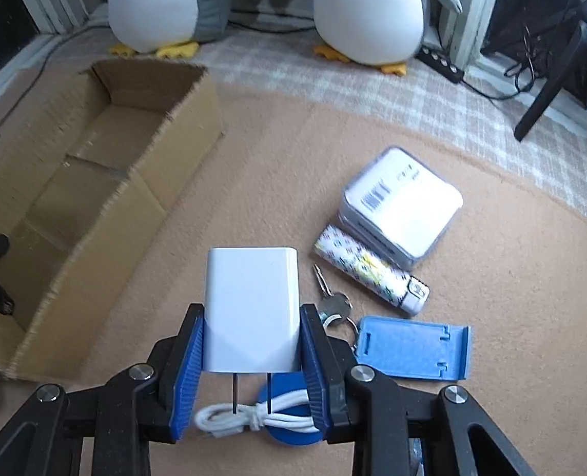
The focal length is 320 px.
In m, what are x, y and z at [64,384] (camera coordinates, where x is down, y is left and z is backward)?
(0.105, 0.155, -0.161)

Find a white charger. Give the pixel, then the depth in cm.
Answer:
(250, 306), 10.6 cm

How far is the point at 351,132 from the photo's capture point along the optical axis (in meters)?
0.261

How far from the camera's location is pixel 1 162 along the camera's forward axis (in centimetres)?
19.0

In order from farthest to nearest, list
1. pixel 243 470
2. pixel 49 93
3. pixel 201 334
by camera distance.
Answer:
1. pixel 49 93
2. pixel 243 470
3. pixel 201 334

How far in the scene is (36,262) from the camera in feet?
0.676

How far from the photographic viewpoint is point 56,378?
151mm

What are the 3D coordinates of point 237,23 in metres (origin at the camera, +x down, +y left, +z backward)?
(-0.295, 0.068, -0.358)

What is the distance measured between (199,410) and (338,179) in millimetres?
188

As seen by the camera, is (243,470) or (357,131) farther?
(357,131)

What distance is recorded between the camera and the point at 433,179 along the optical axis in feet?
0.688

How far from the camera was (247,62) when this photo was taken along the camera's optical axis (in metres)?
0.318

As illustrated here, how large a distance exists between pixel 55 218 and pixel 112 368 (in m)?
0.150

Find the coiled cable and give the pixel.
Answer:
(250, 419)

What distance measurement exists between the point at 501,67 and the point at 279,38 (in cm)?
29.4

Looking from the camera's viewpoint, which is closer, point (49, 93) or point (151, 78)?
point (151, 78)

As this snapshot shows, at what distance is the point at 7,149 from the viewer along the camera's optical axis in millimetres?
194

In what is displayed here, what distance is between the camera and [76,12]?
0.409 m

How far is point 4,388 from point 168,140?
0.255 meters
